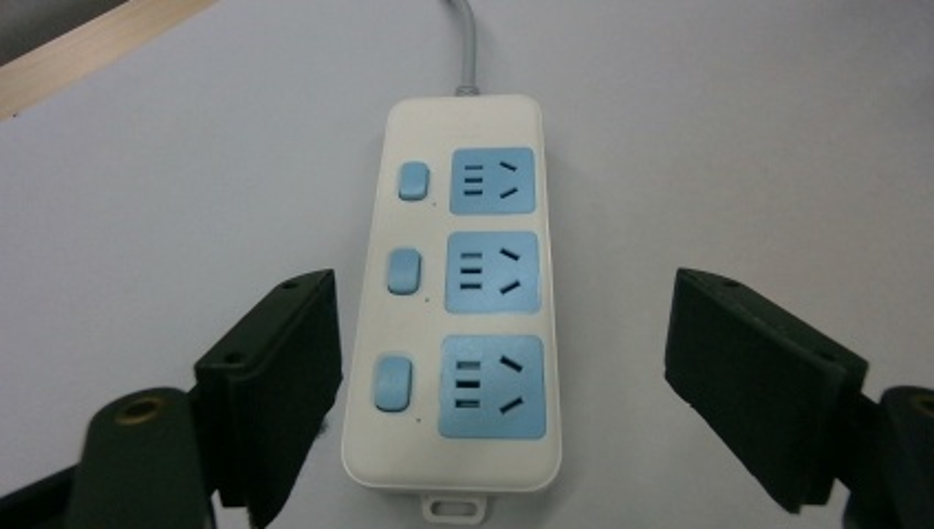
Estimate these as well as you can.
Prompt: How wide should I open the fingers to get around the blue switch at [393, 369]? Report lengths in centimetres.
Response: approx. 1.2 cm

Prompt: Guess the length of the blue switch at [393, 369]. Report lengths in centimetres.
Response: approx. 1.9 cm

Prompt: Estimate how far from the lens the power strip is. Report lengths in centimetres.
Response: approx. 15.8 cm

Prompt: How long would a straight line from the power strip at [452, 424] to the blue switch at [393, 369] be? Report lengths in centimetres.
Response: approx. 2.8 cm

